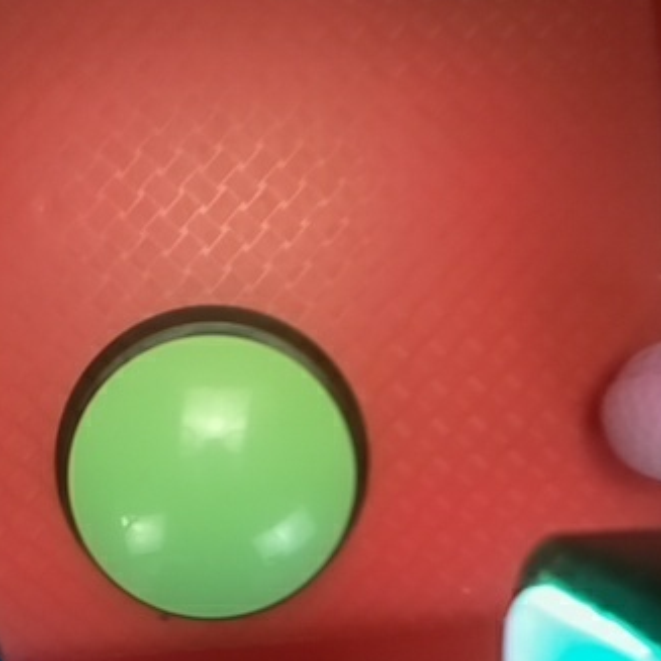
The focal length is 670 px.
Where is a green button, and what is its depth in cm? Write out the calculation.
Position in the image: (213, 459)
Edge pixels: (61, 473), (360, 473)
Apparent span = 360 - 61 = 299 px
Real span ~ 7.3 cm
Depth = focal length * real span / apparent span = 670 * 7.3 / 299 = 16.4 cm
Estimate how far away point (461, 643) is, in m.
0.20
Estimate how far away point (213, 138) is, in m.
0.19
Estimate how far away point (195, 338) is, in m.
0.16
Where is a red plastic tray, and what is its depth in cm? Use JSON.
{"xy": [102, 120], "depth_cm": 18.9}
